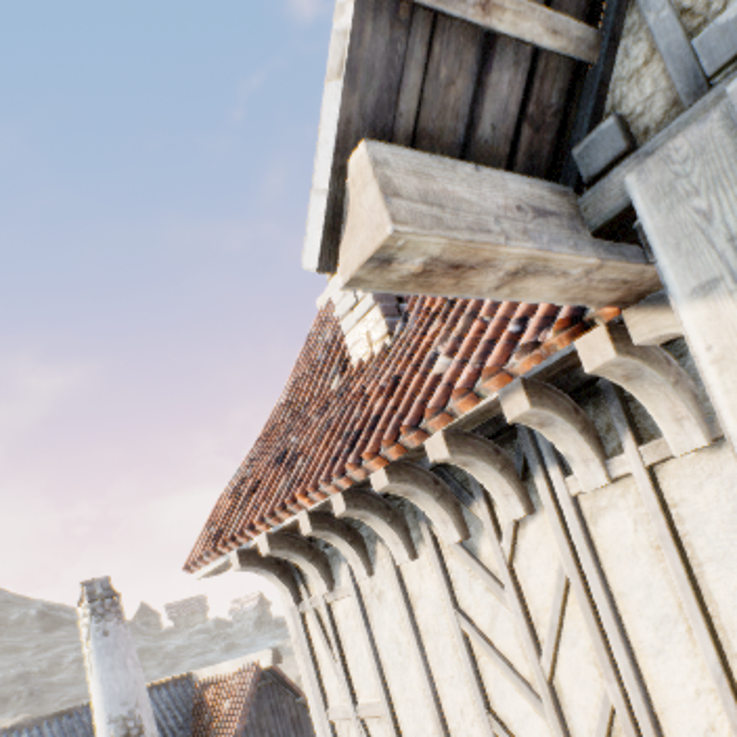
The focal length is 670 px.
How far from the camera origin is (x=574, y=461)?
3178mm

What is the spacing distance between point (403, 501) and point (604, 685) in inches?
66.4

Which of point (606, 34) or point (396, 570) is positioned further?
point (396, 570)

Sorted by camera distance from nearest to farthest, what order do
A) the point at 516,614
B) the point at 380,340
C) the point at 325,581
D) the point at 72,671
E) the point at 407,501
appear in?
the point at 516,614, the point at 407,501, the point at 325,581, the point at 380,340, the point at 72,671

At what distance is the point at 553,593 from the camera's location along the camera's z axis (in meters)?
3.32

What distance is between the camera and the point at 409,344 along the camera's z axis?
15.8 feet

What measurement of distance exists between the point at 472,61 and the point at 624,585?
2.34 metres

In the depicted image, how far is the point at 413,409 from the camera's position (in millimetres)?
3489

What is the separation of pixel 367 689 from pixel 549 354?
3.13m

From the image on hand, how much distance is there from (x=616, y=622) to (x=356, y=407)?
7.19ft

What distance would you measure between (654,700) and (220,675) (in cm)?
1227

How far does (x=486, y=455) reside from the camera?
11.3ft

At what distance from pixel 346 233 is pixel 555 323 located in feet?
4.13

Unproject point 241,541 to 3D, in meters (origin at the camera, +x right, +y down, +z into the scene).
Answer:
(-1.01, 1.40, 5.18)

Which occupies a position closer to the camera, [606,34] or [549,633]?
[606,34]

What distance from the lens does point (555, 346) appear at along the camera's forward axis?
2.78 m

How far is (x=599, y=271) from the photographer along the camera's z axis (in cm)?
216

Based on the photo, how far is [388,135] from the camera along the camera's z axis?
1.78m

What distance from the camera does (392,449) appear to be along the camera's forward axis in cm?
357

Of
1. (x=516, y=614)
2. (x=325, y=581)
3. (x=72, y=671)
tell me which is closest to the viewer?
(x=516, y=614)

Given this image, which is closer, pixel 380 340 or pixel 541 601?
pixel 541 601

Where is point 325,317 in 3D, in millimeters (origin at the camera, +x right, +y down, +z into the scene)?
(-498, -526, 7955)

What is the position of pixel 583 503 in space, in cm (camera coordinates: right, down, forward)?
(106, 68, 324)
